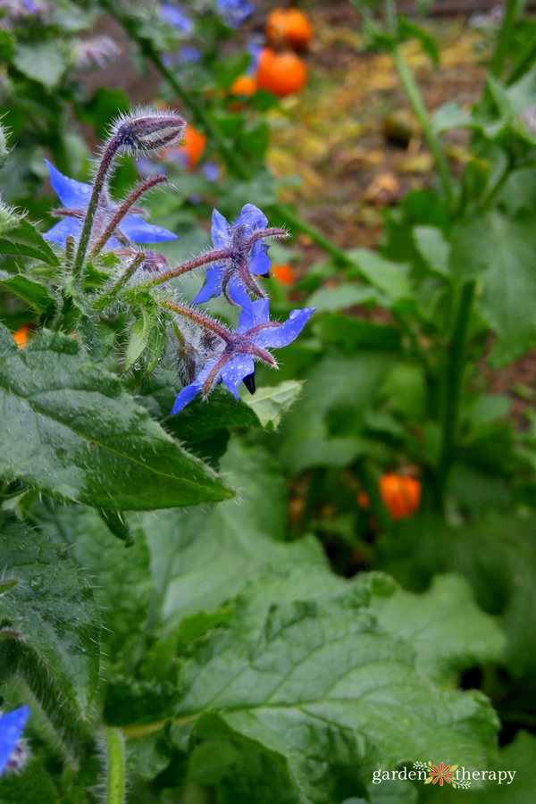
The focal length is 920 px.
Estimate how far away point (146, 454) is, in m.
0.13
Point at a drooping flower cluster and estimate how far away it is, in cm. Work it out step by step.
Pixel: (222, 265)
Edges: (48, 163), (268, 364)
Apparent size = sqrt((268 - 48)**2 + (364 - 163)**2) = 298 px
True size ~ 4.8 cm
Depth = focal length * true size / apparent size = 920 * 4.8 / 298 = 14.8 cm
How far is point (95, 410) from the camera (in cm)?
13.2
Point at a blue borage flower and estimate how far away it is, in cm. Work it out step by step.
Pixel: (243, 349)
Edges: (171, 414), (313, 308)
Apparent size = sqrt((313 - 171)**2 + (414 - 308)**2) = 177 px
True size ~ 2.8 cm
Depth = focal length * true size / apparent size = 920 * 2.8 / 177 = 14.6 cm
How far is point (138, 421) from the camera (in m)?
0.13
